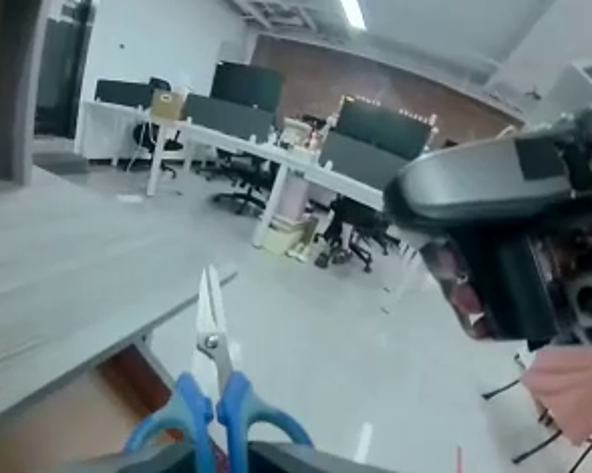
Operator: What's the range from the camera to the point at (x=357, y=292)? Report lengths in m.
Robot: Roughly 2.01 meters from the viewpoint.
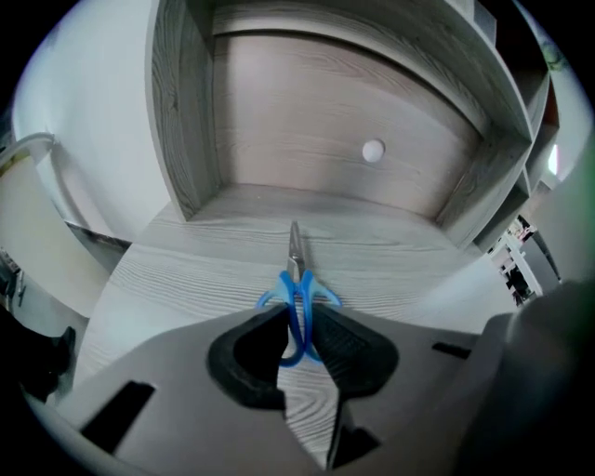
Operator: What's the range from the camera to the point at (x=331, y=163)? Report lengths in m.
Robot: Roughly 0.24 meters from the viewpoint.
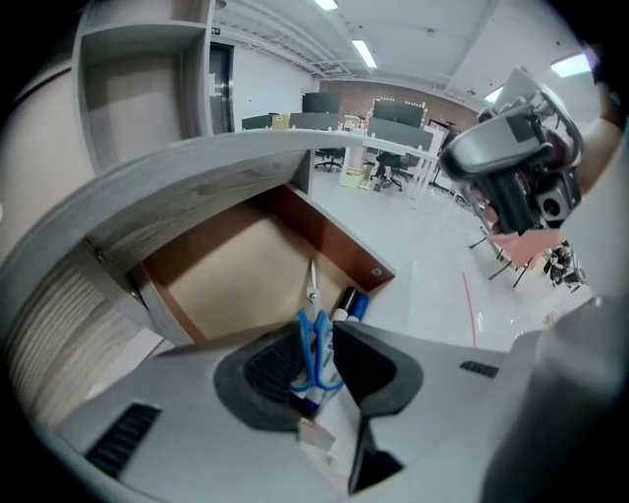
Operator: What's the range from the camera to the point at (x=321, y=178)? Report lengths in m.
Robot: Roughly 2.07 meters from the viewpoint.
